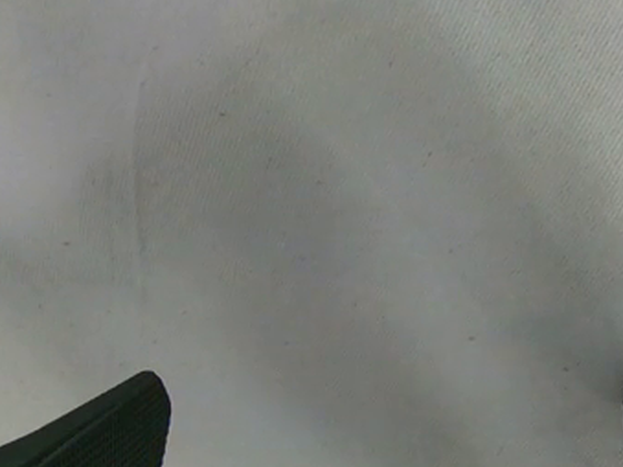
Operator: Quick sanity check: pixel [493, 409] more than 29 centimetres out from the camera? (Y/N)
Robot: N
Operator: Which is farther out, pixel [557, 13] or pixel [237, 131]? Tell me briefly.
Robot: Pixel [237, 131], I'd say.
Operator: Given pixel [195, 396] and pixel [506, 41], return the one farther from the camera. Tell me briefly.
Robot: Pixel [195, 396], I'd say.
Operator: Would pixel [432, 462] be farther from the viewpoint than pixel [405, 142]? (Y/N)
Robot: Y
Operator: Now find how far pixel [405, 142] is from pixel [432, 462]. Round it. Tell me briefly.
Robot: Around 7 centimetres, point to point.
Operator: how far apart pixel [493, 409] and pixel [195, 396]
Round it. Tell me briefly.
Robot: 7 centimetres or so.
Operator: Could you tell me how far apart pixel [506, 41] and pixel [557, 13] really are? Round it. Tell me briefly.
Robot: 1 centimetre or so.
